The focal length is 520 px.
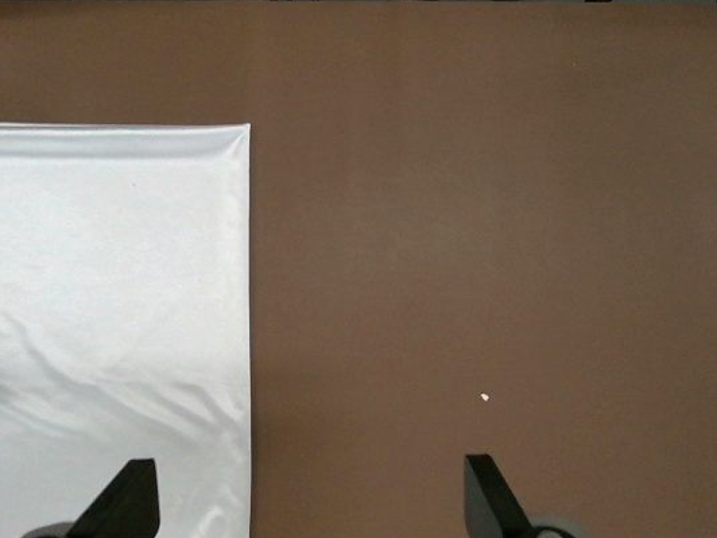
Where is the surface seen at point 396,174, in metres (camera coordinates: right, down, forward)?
(0.050, -0.123, 0.684)

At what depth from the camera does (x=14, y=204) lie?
653mm

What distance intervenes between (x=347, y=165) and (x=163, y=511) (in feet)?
1.642

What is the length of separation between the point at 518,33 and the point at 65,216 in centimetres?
64.0

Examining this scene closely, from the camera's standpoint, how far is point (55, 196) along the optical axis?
2.153 ft

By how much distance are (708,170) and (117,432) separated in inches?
33.36

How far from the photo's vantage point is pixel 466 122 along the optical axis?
2.268 feet

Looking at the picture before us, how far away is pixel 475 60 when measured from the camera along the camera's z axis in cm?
69.5

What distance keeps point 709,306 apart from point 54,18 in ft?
3.096

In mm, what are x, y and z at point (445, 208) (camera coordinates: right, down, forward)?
(113, -79, 685)

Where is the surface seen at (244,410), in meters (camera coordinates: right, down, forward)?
(-0.145, 0.180, 0.657)

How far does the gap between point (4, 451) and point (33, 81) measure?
1.556 feet

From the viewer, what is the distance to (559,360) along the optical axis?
2.249 ft

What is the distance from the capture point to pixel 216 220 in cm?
66.6

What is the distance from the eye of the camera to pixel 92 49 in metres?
0.669

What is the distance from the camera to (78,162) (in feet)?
2.163

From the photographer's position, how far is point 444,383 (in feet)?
2.219

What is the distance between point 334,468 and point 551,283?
0.370 m
